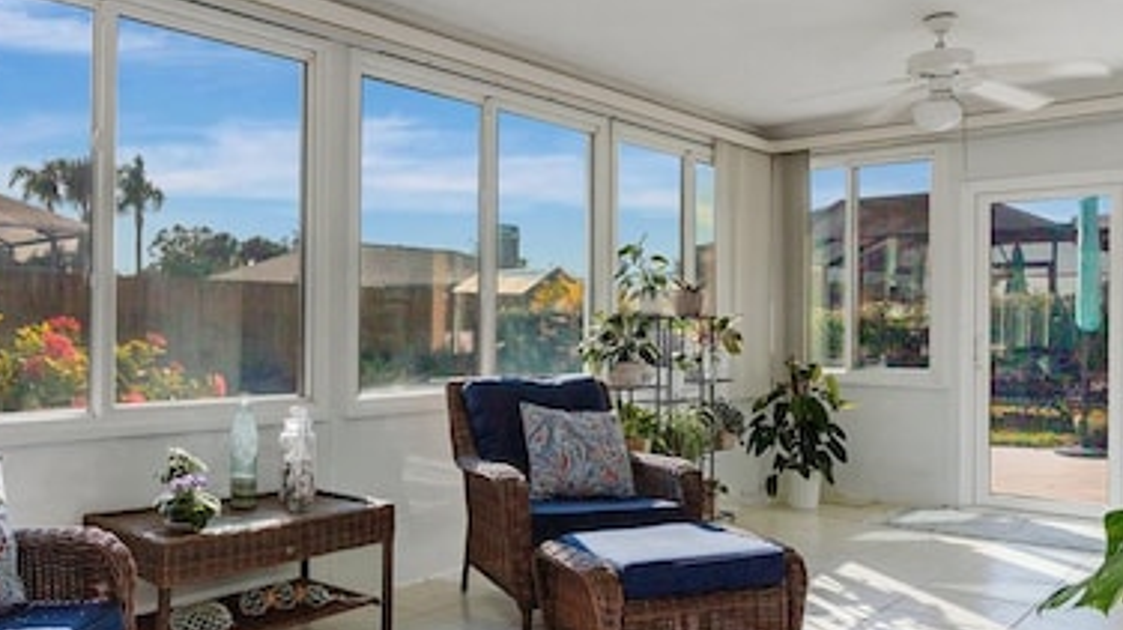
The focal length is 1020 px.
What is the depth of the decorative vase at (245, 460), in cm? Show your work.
Endpoints: (243, 398), (243, 508)
True size ≈ 38.7 cm
Apparent size = 508 - 398 = 110 px
Depth = focal length * true size / apparent size = 1020 * 38.7 / 110 = 358.9 cm
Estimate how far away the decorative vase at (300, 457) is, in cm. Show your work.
Endpoints: (298, 403), (297, 512)
True size ≈ 38.4 cm
Apparent size = sqrt((298 - 297)^2 + (512 - 403)^2) = 109 px
Depth = focal length * true size / apparent size = 1020 * 38.4 / 109 = 359.3 cm
